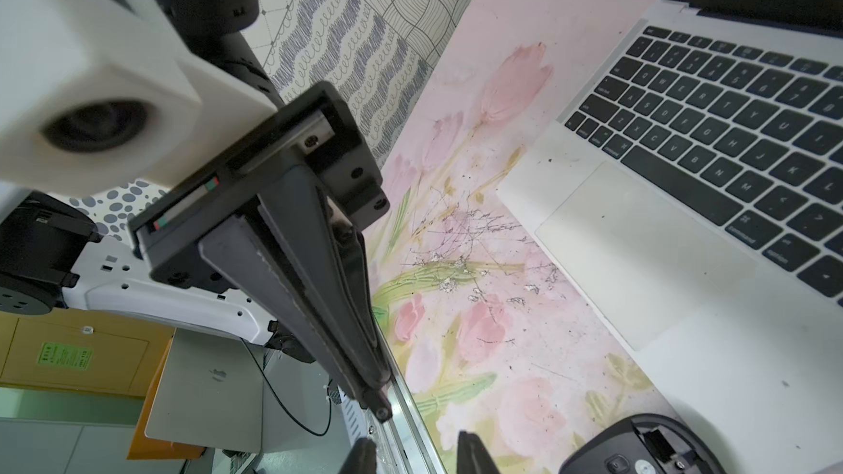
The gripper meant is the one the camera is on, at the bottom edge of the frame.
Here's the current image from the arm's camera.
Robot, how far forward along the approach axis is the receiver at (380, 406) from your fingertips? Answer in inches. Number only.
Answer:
1.0
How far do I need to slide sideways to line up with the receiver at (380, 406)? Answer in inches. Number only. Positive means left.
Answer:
0.5
